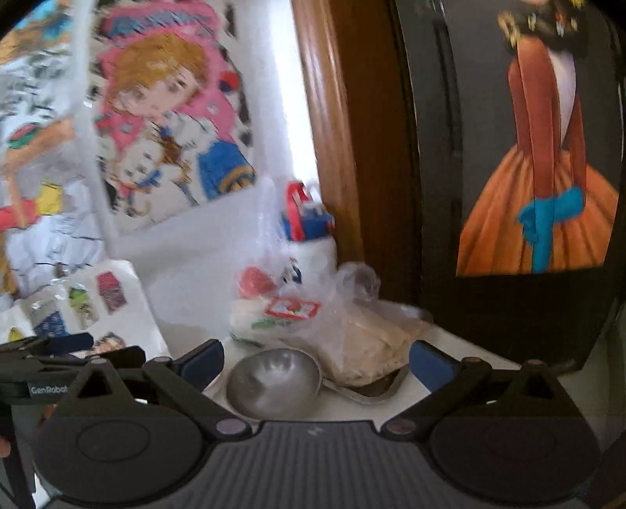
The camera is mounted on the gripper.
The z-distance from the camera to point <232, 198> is 0.456 metres.
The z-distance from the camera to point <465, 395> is 0.065 metres.
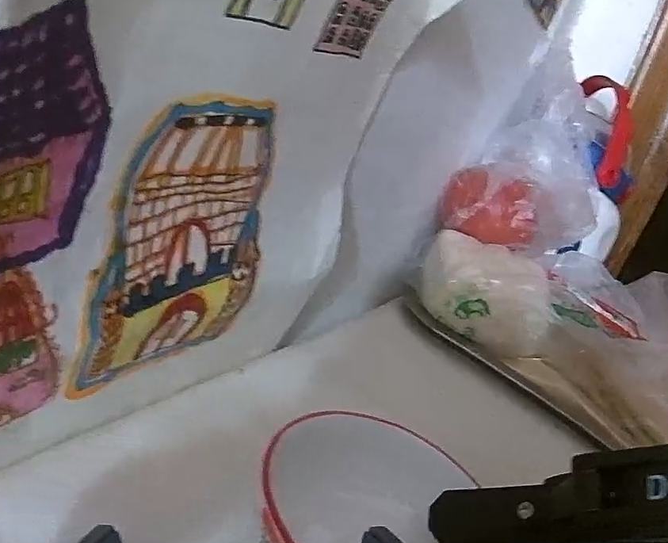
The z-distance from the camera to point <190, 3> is 0.139 metres.
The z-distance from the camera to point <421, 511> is 0.188 metres.
